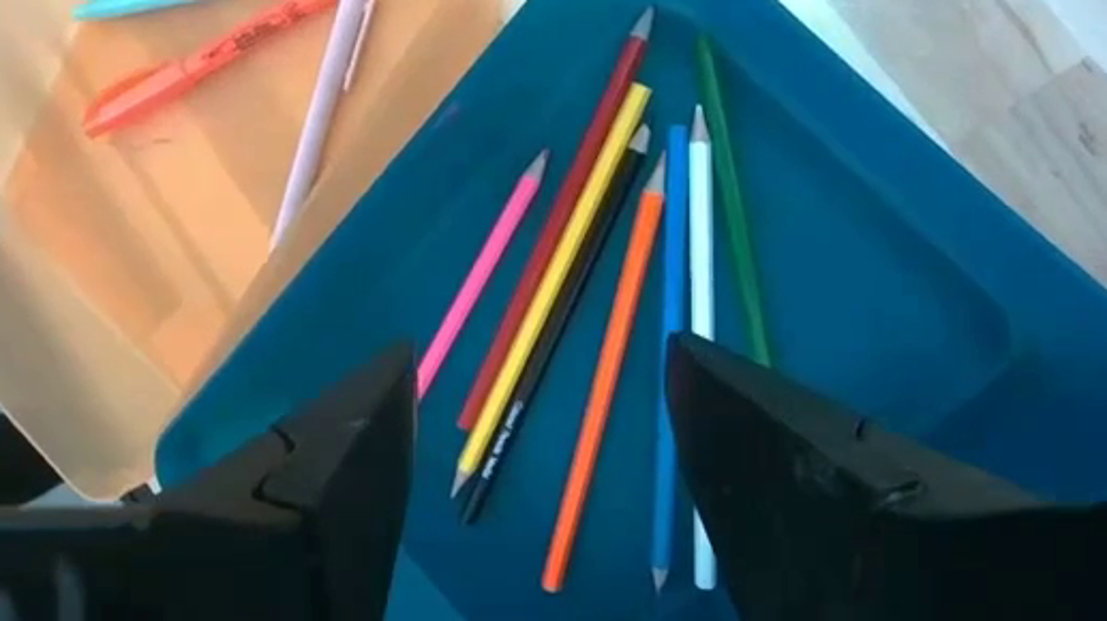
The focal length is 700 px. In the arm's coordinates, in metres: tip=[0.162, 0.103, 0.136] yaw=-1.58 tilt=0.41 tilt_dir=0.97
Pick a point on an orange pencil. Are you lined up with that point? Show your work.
Orange pencil: at (651, 202)
Going straight down, the gripper lands at: (641, 240)
Error right in the picture ≈ 0.003 m
Error up in the picture ≈ 0.013 m
Picture right, in the arm's axes = (cos(yaw), sin(yaw)) = (cos(-1.58), sin(-1.58)) = (-0.009, -1.000)
Picture up, in the arm's axes = (-sin(yaw), cos(yaw)) = (1.000, -0.009)
Move = error right × picture right + error up × picture up = 0.003 × (-0.009, -1.000) + 0.013 × (1.000, -0.009) = (0.013, -0.003) m
New position = tip + move = (0.162, 0.103) + (0.013, -0.003) = (0.175, 0.100) m
Distance to move = √(0.013² + (-0.003)²) = 0.013 m
Lined up (within 0.02 m)? 0.013 < 0.02, so yes
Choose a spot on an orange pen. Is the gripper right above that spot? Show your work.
Orange pen: at (161, 84)
Going straight down, the gripper lands at: (641, 240)
Error right in the picture ≈ -0.209 m
Error up in the picture ≈ 0.059 m
Picture right, in the arm's axes = (cos(yaw), sin(yaw)) = (cos(-1.58), sin(-1.58)) = (-0.009, -1.000)
Picture up, in the arm's axes = (-sin(yaw), cos(yaw)) = (1.000, -0.009)
Move = error right × picture right + error up × picture up = -0.209 × (-0.009, -1.000) + 0.059 × (1.000, -0.009) = (0.061, 0.208) m
New position = tip + move = (0.162, 0.103) + (0.061, 0.208) = (0.223, 0.311) m
Distance to move = √(0.061² + 0.208²) = 0.217 m
Lined up (within 0.02 m)? 0.217 ≥ 0.02, so no
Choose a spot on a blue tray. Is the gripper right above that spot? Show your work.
Blue tray: at (941, 322)
Going straight down, the gripper lands at: (641, 240)
Error right in the picture ≈ 0.095 m
Error up in the picture ≈ -0.023 m
Picture right, in the arm's axes = (cos(yaw), sin(yaw)) = (cos(-1.58), sin(-1.58)) = (-0.009, -1.000)
Picture up, in the arm's axes = (-sin(yaw), cos(yaw)) = (1.000, -0.009)
Move = error right × picture right + error up × picture up = 0.095 × (-0.009, -1.000) + (-0.023) × (1.000, -0.009) = (-0.024, -0.095) m
New position = tip + move = (0.162, 0.103) + (-0.024, -0.095) = (0.138, 0.008) m
Distance to move = √((-0.024)² + (-0.095)²) = 0.098 m
Lined up (within 0.02 m)? 0.098 ≥ 0.02, so no
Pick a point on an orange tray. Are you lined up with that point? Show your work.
Orange tray: at (67, 247)
Going straight down, the gripper lands at: (641, 240)
Error right in the picture ≈ -0.278 m
Error up in the picture ≈ -0.018 m
Picture right, in the arm's axes = (cos(yaw), sin(yaw)) = (cos(-1.58), sin(-1.58)) = (-0.009, -1.000)
Picture up, in the arm's axes = (-sin(yaw), cos(yaw)) = (1.000, -0.009)
Move = error right × picture right + error up × picture up = -0.278 × (-0.009, -1.000) + (-0.018) × (1.000, -0.009) = (-0.015, 0.278) m
New position = tip + move = (0.162, 0.103) + (-0.015, 0.278) = (0.147, 0.381) m
Distance to move = √((-0.015)² + 0.278²) = 0.278 m
Lined up (within 0.02 m)? 0.278 ≥ 0.02, so no
